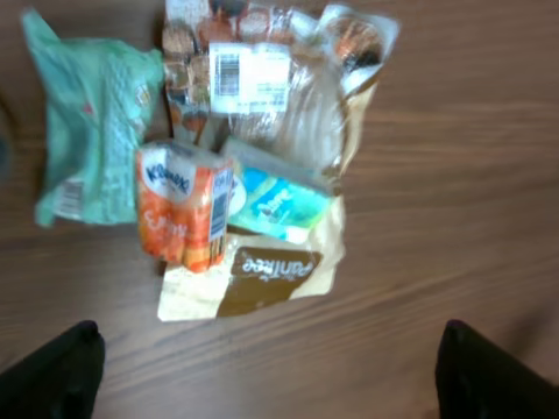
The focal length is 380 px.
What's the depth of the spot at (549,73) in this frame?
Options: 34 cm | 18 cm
34 cm
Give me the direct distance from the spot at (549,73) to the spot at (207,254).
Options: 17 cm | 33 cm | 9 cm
33 cm
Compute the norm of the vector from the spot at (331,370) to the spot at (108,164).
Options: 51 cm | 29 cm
29 cm
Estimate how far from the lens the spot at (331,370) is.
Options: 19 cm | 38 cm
38 cm
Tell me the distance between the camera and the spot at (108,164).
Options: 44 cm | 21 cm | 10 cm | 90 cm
21 cm
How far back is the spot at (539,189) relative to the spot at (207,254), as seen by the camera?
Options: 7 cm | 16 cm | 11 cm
16 cm
